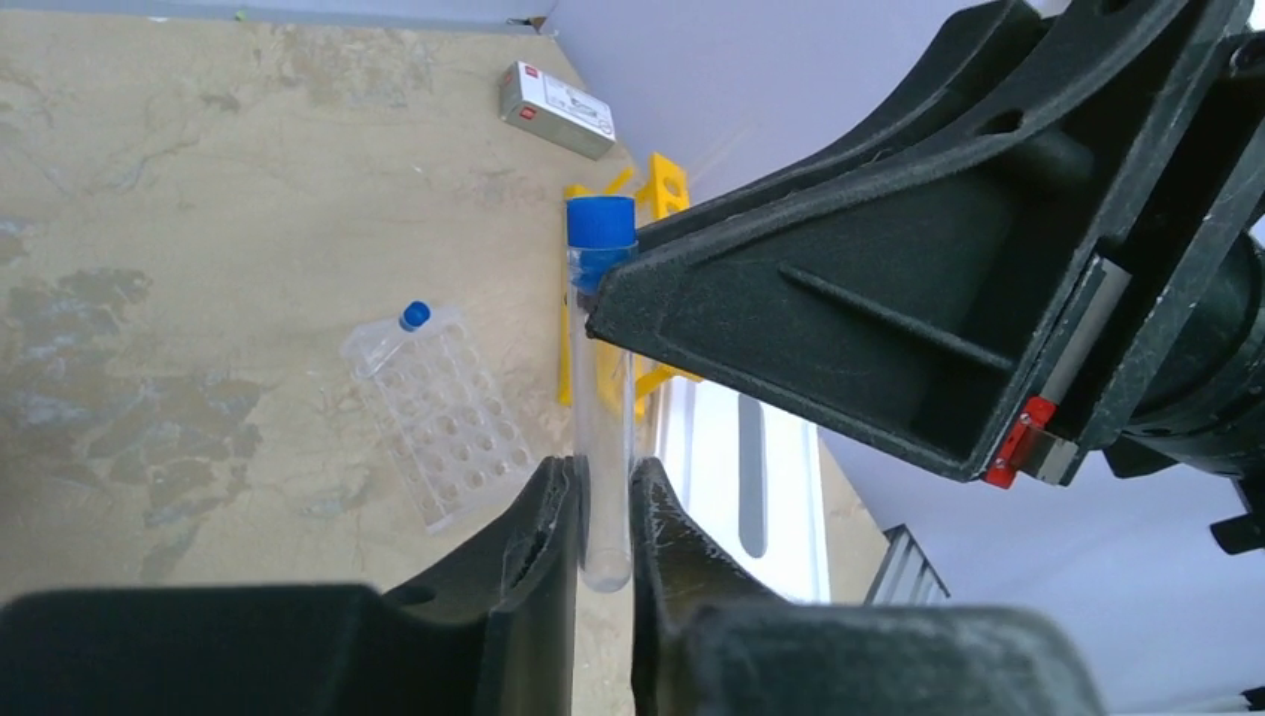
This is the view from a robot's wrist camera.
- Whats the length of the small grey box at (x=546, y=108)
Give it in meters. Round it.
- Roughly 0.12 m at its longest.
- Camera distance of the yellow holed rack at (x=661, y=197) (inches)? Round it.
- Somewhere near 22 in.
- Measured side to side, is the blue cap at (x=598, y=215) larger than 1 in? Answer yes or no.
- no
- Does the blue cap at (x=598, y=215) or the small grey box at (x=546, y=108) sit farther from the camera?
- That would be the small grey box.
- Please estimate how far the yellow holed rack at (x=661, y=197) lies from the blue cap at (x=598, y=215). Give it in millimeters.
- Roughly 465 mm.
